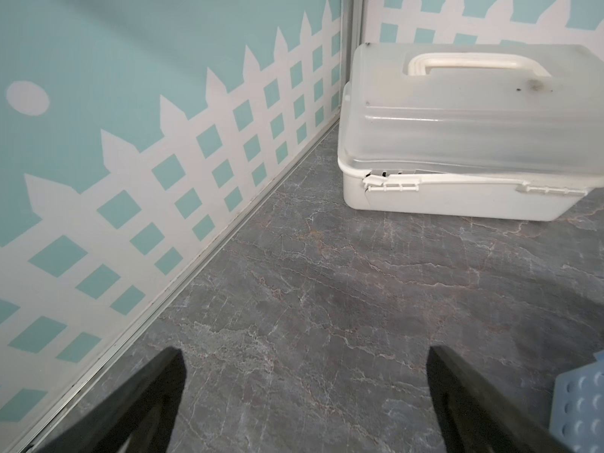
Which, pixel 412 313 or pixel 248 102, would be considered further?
pixel 248 102

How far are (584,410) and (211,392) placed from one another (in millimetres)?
280

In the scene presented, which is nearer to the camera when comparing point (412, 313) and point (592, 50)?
point (412, 313)

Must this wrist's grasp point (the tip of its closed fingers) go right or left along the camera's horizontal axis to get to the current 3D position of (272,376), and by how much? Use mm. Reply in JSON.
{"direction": "left", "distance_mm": 27}

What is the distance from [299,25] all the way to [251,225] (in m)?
0.275

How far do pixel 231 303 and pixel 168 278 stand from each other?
12.1 cm

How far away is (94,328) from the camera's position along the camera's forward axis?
0.286m

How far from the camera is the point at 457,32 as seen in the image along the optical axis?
1.238ft

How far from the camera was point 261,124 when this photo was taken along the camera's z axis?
0.374 m

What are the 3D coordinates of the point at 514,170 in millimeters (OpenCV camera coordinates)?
(210, -52, 250)

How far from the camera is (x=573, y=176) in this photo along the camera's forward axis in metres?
0.242

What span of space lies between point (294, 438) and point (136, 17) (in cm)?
34.8

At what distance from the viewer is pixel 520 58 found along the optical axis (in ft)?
0.851

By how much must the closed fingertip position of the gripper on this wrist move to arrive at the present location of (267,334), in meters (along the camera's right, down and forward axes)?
(-0.035, 0.055, 0.163)

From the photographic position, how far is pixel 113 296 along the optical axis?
11.39 inches

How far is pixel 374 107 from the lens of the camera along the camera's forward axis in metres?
0.230

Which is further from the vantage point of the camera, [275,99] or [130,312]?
[275,99]

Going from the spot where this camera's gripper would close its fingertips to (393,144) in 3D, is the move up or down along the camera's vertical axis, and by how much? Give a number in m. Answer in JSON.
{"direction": "up", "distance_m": 0.125}

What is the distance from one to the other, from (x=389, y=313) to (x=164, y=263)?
0.279 m

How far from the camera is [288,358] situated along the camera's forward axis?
24.5 cm

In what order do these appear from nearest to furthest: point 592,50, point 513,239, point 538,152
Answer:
1. point 538,152
2. point 513,239
3. point 592,50

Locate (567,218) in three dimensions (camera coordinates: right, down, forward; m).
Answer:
(0.316, -0.010, 0.302)

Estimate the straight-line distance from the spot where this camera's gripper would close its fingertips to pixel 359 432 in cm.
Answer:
16.3

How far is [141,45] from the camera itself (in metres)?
0.214

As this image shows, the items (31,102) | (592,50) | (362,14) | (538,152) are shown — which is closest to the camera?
(31,102)

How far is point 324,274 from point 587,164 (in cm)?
27.1

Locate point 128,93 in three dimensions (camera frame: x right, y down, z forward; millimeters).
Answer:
(-153, -110, 220)
